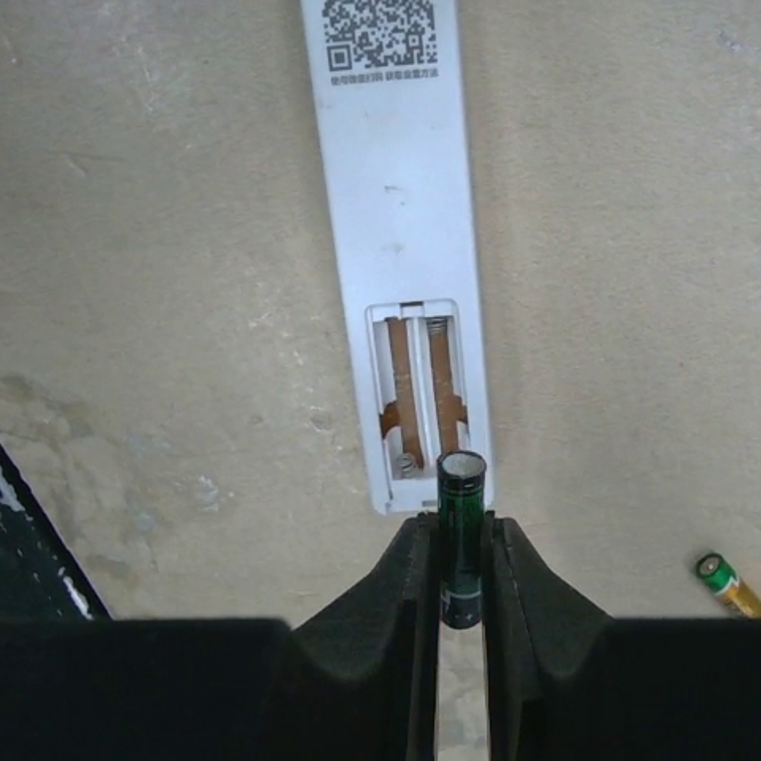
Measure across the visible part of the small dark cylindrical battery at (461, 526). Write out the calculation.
True span: about 3.7 cm
Edges: (461, 451), (461, 628)
Span in pixels = 628 - 451 = 177 px
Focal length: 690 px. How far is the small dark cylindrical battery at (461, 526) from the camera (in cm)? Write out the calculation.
Depth = focal length * true span / span in pixels = 690 * 3.7 / 177 = 14.4 cm
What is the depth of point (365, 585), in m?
0.097
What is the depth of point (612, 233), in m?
0.191
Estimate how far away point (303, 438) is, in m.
0.211
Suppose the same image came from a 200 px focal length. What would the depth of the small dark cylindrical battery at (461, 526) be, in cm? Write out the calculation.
Depth = focal length * true span / span in pixels = 200 * 3.7 / 177 = 4.2 cm
